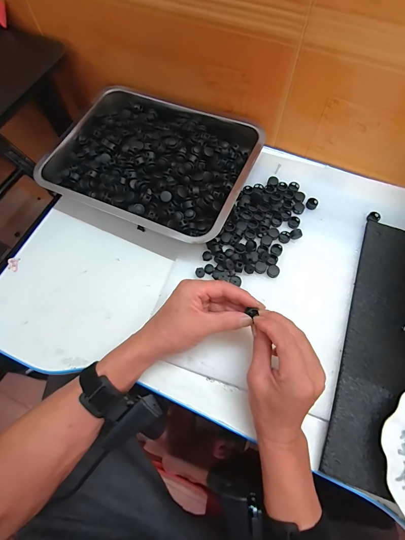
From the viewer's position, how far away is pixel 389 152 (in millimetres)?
450

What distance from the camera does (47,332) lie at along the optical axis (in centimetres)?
41.2

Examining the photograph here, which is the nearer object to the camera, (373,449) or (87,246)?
(373,449)

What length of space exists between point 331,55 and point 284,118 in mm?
110

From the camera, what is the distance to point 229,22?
1.302 feet

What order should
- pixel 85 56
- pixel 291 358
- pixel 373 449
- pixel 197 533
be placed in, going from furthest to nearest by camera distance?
pixel 85 56 > pixel 197 533 > pixel 373 449 > pixel 291 358

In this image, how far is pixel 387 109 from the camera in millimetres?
407

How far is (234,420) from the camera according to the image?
1.189 ft

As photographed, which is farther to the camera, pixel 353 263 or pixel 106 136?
pixel 106 136

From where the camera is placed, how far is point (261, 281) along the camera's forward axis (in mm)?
421

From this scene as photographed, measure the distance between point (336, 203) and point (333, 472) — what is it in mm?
363

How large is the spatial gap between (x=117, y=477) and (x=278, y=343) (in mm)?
364

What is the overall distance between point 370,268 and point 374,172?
0.572ft

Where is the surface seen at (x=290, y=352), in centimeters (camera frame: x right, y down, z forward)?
(8.5, 8.0, 28.8)

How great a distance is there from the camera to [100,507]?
1.438 feet

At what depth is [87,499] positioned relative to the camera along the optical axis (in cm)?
44.2

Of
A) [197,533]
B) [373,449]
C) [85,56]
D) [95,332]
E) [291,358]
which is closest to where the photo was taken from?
[291,358]

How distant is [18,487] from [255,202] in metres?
0.45

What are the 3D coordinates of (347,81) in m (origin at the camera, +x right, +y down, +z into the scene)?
(0.192, -0.249, 0.393)

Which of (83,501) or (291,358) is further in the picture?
(83,501)

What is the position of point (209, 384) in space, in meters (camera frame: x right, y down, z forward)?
(0.009, 0.147, 0.380)

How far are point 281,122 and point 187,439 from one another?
2.525ft

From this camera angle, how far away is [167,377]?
38.3cm
